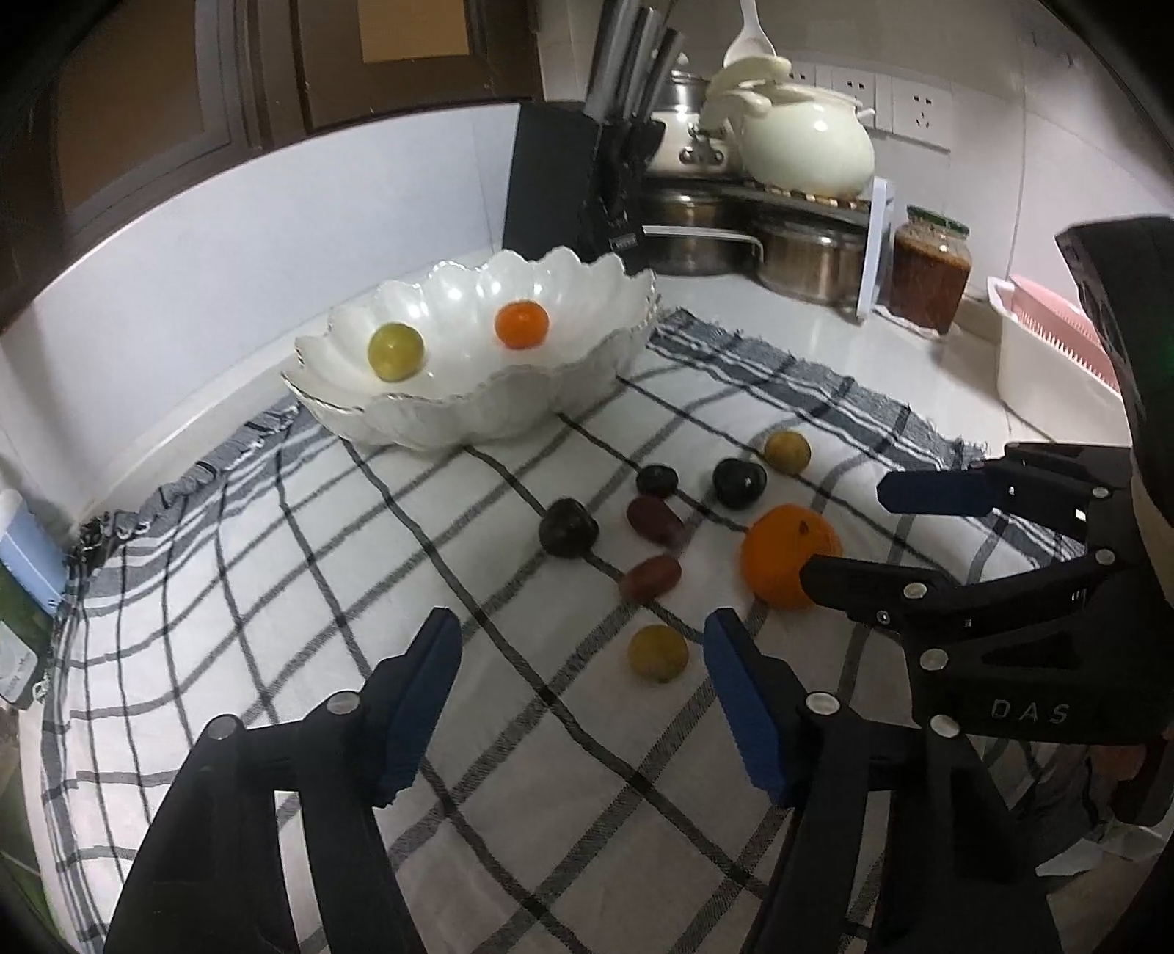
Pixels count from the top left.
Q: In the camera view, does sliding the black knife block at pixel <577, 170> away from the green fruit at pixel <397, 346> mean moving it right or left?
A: right
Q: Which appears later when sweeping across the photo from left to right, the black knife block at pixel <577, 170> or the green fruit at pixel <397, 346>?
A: the black knife block
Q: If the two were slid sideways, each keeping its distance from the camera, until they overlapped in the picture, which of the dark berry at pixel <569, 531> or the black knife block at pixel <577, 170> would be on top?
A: the dark berry
